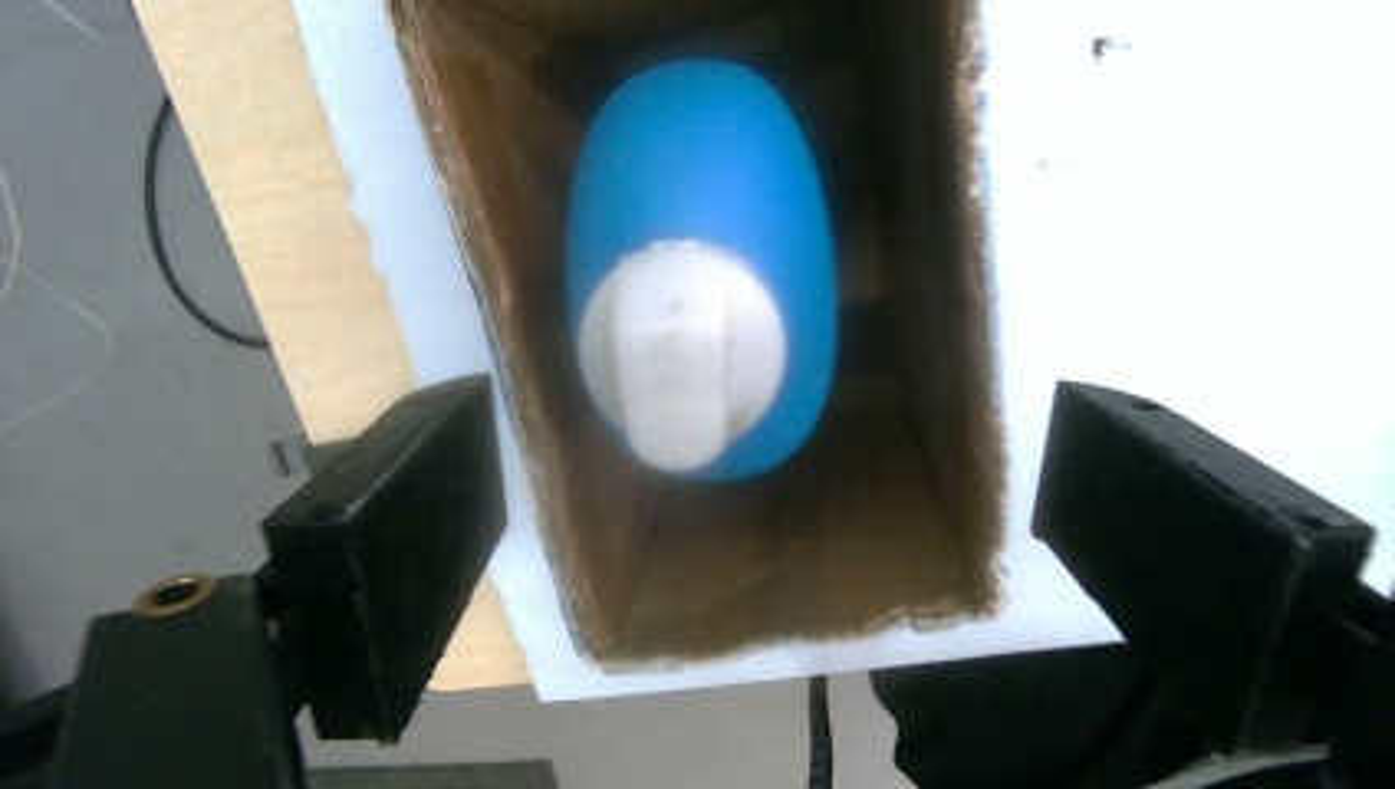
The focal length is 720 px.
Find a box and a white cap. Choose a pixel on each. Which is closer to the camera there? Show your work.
Box: pixel (834, 550), depth ≈ 18.9 cm
White cap: pixel (679, 343), depth ≈ 10.0 cm
Comparison: 10.0 < 18.9
Closer to the camera: white cap
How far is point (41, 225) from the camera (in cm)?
107.7
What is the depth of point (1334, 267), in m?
0.271
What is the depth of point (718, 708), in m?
1.171
